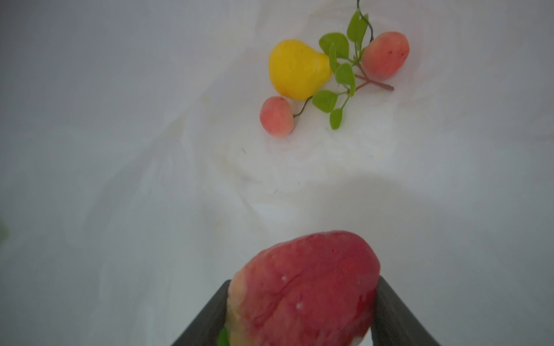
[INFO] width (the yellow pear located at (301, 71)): 6.0 cm
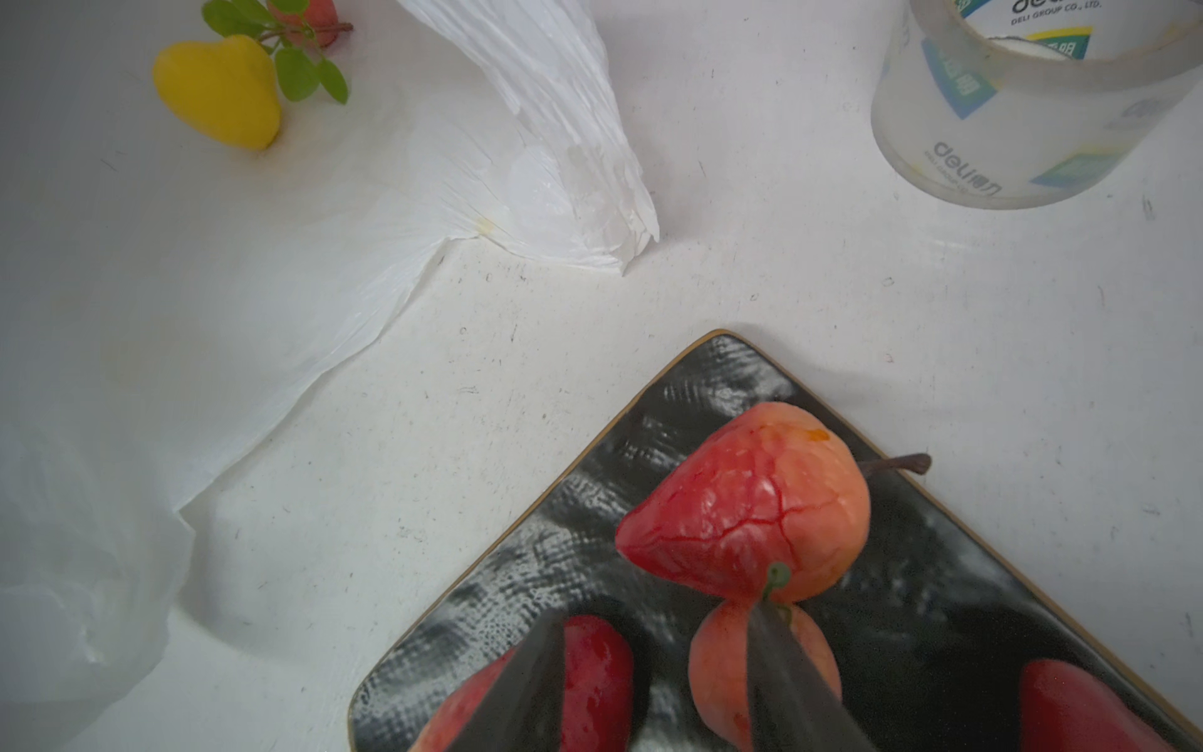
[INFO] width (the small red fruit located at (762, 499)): 5.4 cm
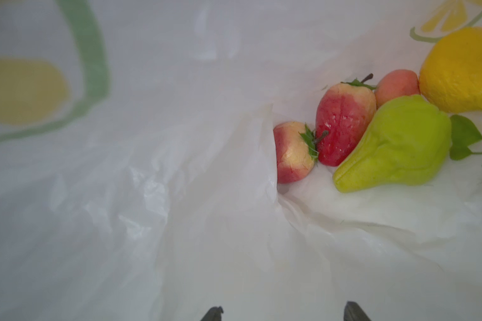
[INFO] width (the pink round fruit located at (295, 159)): 3.3 cm
